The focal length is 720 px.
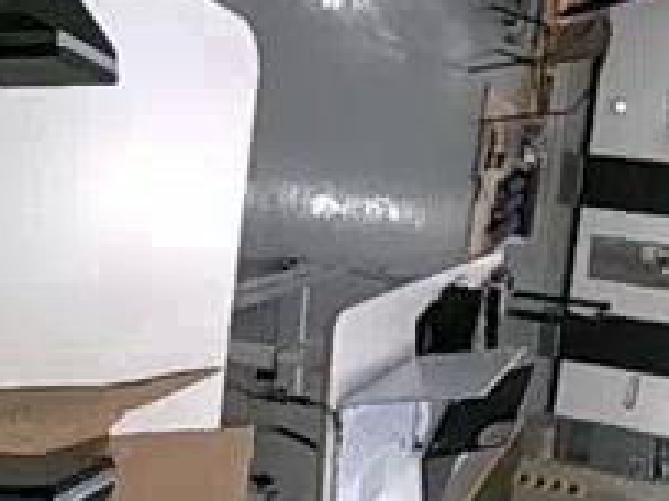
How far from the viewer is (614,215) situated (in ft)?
32.210

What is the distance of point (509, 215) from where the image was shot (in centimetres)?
533.3

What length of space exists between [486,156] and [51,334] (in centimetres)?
439.9

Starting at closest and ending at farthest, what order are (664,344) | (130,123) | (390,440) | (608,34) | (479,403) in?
1. (130,123)
2. (390,440)
3. (479,403)
4. (608,34)
5. (664,344)

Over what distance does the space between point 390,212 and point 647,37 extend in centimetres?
786.6

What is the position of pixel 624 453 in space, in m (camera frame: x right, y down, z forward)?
(4.206, 2.952, 9.817)

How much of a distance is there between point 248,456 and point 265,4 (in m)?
2.173

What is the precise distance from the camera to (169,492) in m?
0.356

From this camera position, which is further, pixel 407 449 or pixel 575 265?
pixel 575 265

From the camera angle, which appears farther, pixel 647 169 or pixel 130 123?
pixel 647 169

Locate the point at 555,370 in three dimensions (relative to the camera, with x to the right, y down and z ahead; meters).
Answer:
(3.288, 1.794, 10.243)

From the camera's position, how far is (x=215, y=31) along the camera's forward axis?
55.8 centimetres

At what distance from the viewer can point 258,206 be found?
7.965ft

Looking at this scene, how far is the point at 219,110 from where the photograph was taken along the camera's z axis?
0.580 meters

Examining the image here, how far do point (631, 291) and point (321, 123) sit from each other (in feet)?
27.063

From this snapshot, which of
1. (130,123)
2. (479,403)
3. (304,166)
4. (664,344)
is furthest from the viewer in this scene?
(664,344)

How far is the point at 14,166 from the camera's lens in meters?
0.437

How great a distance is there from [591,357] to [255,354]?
379.87 inches

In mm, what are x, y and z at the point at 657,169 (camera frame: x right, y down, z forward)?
(4530, -1141, 9535)

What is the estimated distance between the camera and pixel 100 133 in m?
0.486

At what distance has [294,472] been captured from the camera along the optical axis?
2.581m

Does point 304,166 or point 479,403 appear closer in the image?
point 479,403

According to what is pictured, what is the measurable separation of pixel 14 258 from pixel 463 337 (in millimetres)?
1202
